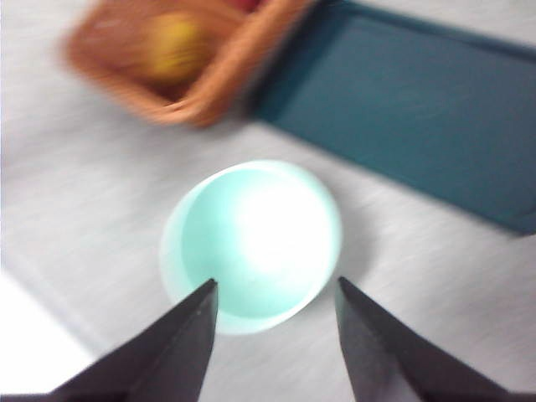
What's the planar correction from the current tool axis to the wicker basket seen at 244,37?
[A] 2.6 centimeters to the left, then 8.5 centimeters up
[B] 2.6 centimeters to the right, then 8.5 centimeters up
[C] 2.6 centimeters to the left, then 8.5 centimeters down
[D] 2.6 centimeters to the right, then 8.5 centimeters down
A
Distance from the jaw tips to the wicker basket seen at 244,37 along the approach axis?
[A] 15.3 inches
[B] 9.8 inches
B
